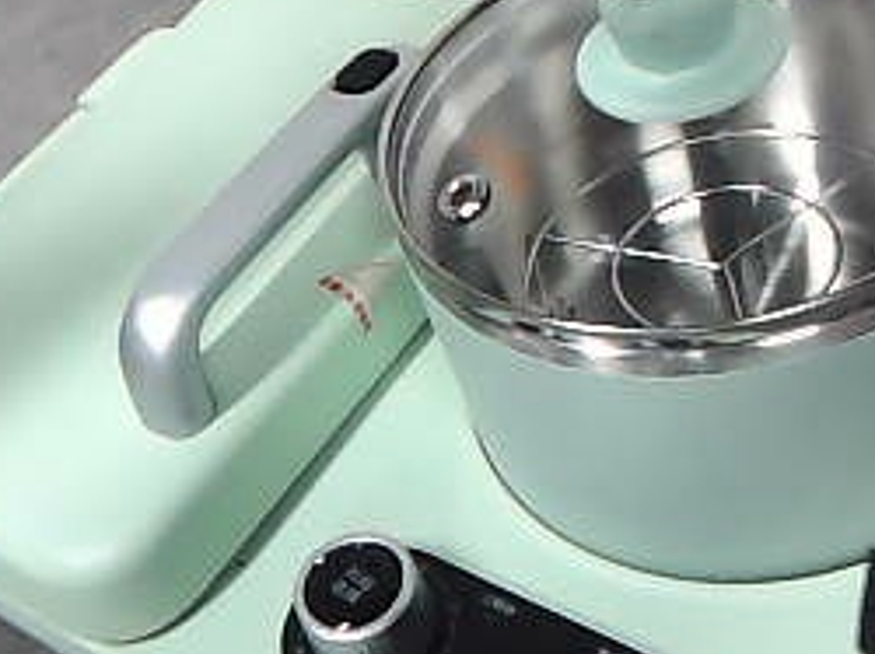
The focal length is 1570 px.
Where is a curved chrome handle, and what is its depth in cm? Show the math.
Location: (159, 340)
Opposite edges: (140, 411), (323, 88)
Apparent size = sqrt((323 - 140)^2 + (411 - 88)^2) = 371 px
Physical size: about 10.9 cm
Depth = focal length * physical size / apparent size = 1570 * 10.9 / 371 = 46.1 cm
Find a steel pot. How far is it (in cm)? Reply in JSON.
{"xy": [757, 375], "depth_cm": 33.6}
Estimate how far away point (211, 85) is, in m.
0.56
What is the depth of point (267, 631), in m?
0.42
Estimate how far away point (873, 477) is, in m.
0.36
